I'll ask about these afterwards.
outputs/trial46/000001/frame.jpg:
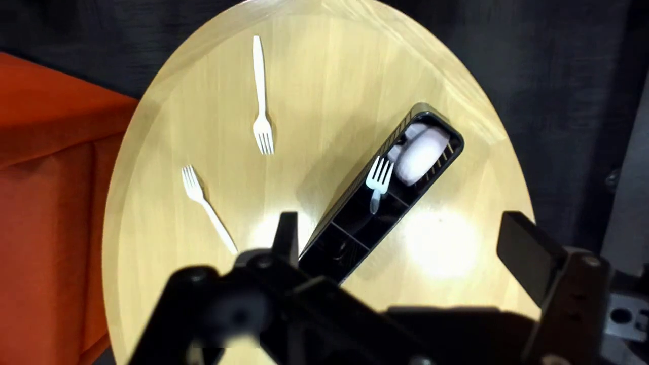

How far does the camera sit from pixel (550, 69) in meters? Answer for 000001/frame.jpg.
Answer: 0.917
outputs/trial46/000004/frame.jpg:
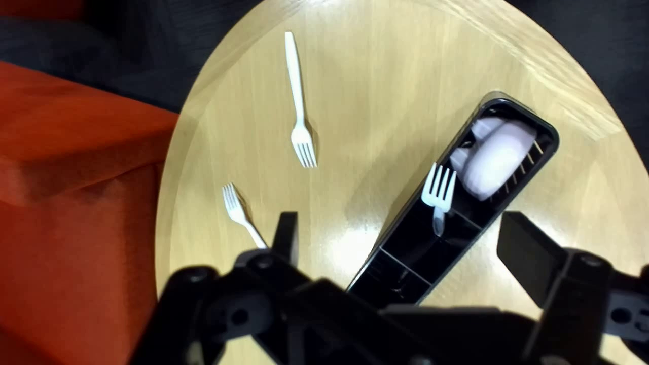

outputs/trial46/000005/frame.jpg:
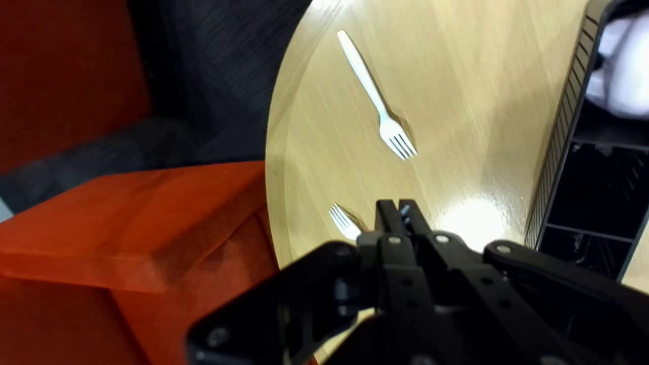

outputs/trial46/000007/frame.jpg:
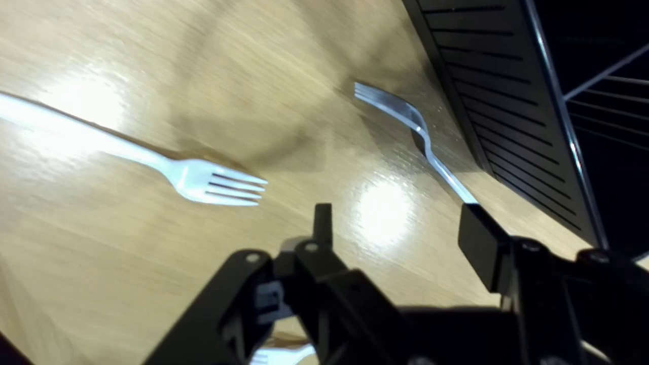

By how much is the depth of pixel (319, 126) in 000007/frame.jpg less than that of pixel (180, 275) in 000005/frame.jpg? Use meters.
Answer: 0.446
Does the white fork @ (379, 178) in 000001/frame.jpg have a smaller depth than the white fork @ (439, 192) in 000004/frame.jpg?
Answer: No
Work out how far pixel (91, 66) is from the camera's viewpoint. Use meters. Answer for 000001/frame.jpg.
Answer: 1.148
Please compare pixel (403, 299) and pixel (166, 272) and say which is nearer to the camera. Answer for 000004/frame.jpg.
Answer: pixel (403, 299)
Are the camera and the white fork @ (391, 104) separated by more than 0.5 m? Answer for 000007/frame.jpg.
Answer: No
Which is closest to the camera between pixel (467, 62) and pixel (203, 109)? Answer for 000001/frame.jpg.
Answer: pixel (203, 109)
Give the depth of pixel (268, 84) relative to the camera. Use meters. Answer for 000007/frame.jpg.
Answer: 0.213
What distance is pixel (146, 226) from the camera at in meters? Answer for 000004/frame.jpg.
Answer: 0.884
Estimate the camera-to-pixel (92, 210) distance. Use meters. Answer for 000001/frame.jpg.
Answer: 0.923
